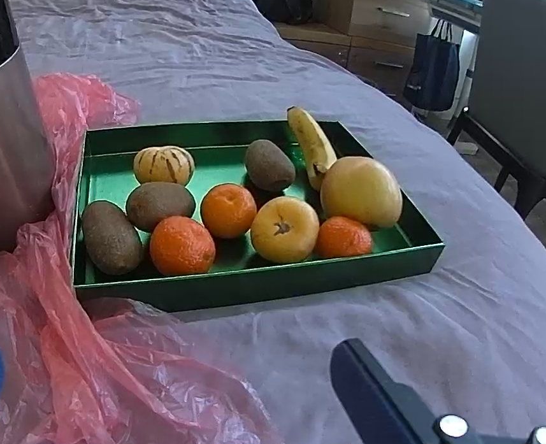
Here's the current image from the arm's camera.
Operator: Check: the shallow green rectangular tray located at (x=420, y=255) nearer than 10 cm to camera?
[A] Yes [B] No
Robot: [B] No
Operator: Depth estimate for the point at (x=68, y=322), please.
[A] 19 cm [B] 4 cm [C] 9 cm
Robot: [A] 19 cm
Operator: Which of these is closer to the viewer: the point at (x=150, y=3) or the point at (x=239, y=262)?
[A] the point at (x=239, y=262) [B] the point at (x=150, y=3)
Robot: [A] the point at (x=239, y=262)
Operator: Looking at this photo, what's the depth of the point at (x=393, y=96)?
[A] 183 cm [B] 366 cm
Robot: [A] 183 cm
